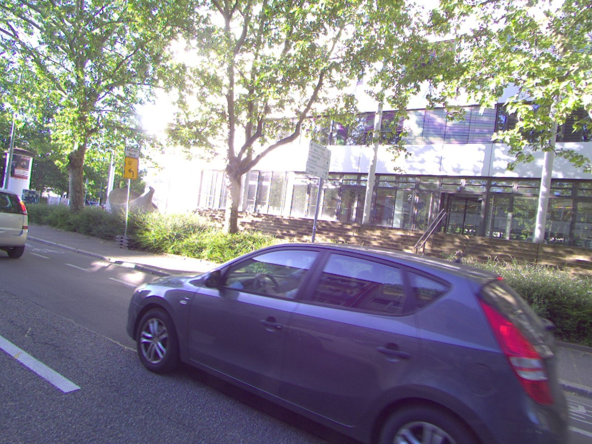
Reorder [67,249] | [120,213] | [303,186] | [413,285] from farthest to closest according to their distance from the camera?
[303,186] → [120,213] → [67,249] → [413,285]

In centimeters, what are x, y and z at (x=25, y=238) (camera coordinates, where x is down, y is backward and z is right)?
(39, -897, -645)

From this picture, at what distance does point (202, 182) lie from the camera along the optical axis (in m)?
31.4

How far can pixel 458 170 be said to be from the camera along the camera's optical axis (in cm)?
1967

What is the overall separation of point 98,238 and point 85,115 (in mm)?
4858

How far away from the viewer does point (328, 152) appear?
9.28 m

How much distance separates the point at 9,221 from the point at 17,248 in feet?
2.36

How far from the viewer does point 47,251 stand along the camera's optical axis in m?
11.5

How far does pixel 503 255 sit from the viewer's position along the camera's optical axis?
44.2ft

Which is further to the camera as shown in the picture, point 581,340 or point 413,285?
point 581,340

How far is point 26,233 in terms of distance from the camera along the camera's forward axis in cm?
901

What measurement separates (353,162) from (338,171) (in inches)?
43.9

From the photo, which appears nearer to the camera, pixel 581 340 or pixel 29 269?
pixel 581 340

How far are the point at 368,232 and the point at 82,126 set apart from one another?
1402 centimetres

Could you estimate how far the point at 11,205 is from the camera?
8994 mm

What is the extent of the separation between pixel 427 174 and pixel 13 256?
18699mm

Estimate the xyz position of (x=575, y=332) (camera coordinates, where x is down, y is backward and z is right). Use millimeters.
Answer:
(1946, -6426, 5093)

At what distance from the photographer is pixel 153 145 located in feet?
67.0

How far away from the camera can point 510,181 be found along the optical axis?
22.5 meters

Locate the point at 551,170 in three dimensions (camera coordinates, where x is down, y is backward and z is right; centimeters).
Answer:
(-197, -1414, 1012)

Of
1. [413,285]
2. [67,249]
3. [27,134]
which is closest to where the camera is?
[413,285]

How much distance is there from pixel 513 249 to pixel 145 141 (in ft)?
60.9

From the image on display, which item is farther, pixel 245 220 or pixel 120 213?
pixel 245 220
